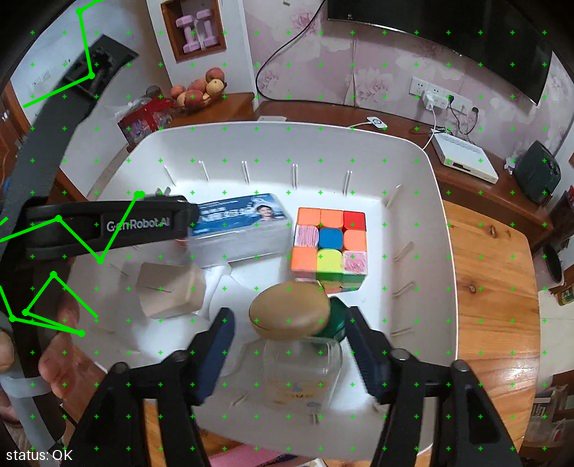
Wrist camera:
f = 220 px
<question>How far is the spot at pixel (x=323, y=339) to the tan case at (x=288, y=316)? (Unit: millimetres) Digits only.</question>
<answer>39</answer>
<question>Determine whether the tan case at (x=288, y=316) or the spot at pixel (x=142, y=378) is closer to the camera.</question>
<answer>spot at pixel (x=142, y=378)</answer>
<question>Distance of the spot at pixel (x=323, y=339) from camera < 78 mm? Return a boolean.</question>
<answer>false</answer>
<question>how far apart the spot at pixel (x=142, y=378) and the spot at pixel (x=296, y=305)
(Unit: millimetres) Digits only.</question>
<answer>81</answer>
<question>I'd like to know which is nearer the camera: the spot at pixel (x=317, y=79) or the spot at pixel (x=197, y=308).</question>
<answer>spot at pixel (x=197, y=308)</answer>
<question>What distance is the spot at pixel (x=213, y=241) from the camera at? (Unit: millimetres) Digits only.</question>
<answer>167</answer>
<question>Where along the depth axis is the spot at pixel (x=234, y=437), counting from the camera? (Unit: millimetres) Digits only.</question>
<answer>82</answer>
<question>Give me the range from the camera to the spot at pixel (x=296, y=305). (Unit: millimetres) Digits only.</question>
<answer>112</answer>
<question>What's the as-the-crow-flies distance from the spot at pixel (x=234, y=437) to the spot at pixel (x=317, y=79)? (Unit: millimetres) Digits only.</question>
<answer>1169</answer>
